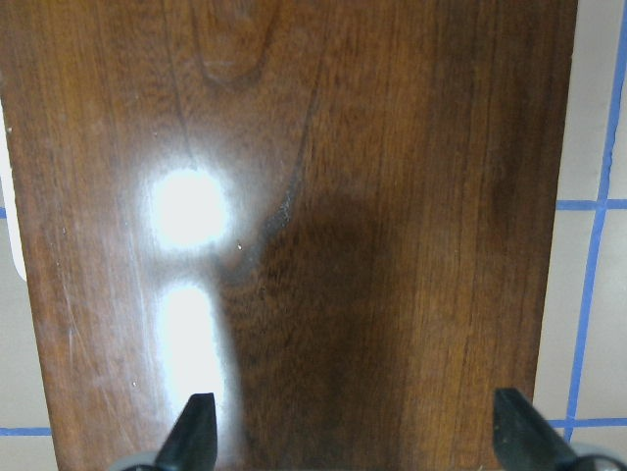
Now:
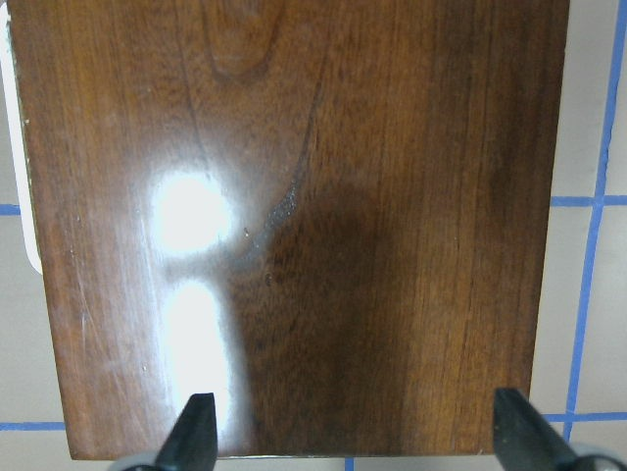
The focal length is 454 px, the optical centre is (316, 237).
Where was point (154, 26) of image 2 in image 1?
[141, 31]
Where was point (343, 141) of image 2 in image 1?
[340, 151]
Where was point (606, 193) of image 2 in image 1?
[609, 197]
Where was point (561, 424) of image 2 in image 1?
[562, 429]
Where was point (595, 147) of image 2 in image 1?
[598, 150]
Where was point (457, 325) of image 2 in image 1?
[457, 340]
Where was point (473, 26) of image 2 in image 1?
[476, 30]
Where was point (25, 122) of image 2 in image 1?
[8, 130]
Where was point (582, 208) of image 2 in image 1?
[585, 212]
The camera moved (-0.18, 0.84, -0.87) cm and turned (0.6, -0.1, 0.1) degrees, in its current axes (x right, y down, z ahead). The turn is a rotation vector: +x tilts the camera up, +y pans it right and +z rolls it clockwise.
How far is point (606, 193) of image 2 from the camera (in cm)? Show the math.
In image 1: (609, 197)
Lens distortion: small
With the camera's turn undone = (609, 197) rotated by (-0.6, 0.1, -0.1) degrees = (610, 201)
Parallax in y = 201 - 193 = 8 px, too small to triangulate
Estimated depth: about 44.6 cm
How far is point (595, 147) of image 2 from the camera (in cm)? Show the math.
In image 1: (598, 150)
Lens distortion: small
With the camera's turn undone = (598, 150) rotated by (-0.6, 0.1, -0.1) degrees = (598, 154)
Parallax in y = 154 - 147 = 7 px, too small to triangulate
Estimated depth: about 43.6 cm
